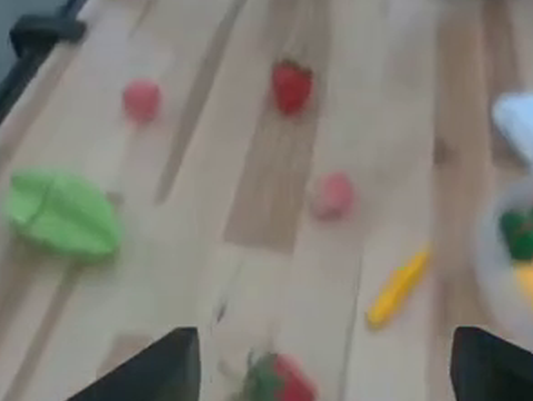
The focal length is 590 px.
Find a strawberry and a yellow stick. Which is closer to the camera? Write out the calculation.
Strawberry: at (292, 78), depth ≈ 43.9 cm
Yellow stick: at (405, 278), depth ≈ 35.7 cm
Compare the depths: 35.7 < 43.9
Closer to the camera: yellow stick
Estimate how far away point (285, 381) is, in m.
0.291
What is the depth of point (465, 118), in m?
0.461
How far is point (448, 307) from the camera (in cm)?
35.4
